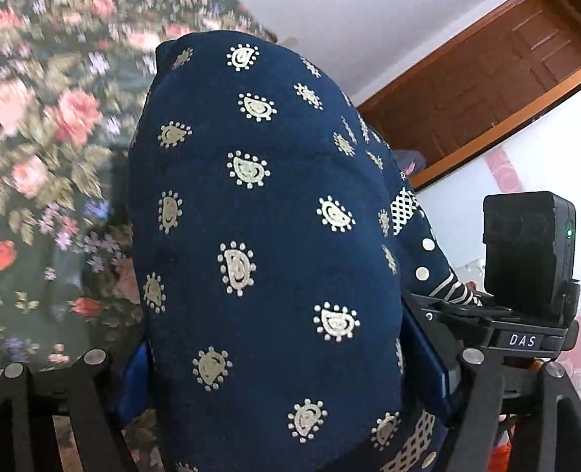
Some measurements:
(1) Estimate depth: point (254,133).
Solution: 8.5 cm
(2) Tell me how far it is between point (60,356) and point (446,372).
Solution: 22.3 cm
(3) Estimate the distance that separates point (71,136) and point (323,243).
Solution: 24.9 cm
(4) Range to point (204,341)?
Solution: 7.3 cm
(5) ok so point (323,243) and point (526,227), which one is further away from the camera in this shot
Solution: Point (526,227)
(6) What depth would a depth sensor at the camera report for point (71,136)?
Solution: 20.9 cm
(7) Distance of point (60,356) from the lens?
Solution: 16.1 cm
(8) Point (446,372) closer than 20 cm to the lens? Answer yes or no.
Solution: Yes
